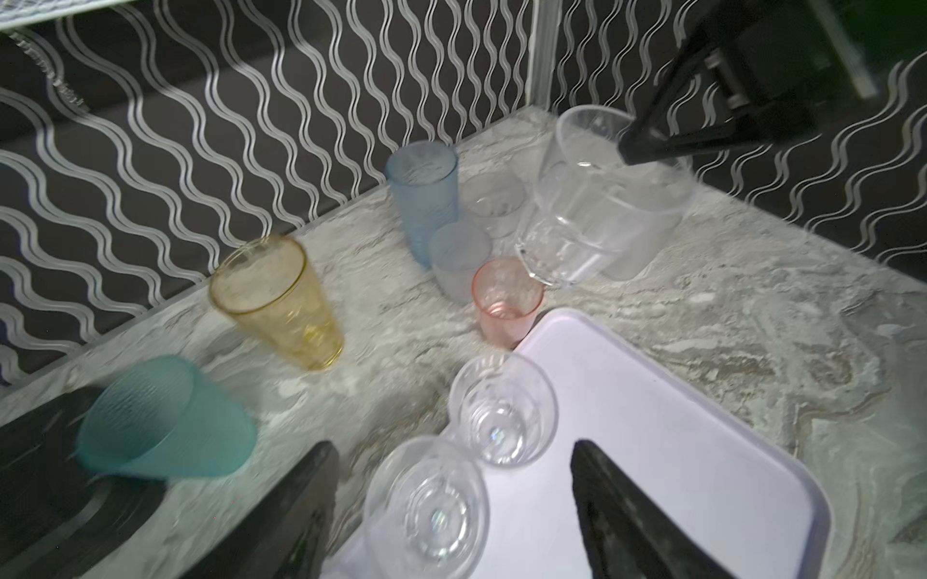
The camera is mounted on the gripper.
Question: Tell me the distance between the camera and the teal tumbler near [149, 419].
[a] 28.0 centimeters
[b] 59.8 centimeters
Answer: a

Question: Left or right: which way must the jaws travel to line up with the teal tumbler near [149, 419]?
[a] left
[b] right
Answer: a

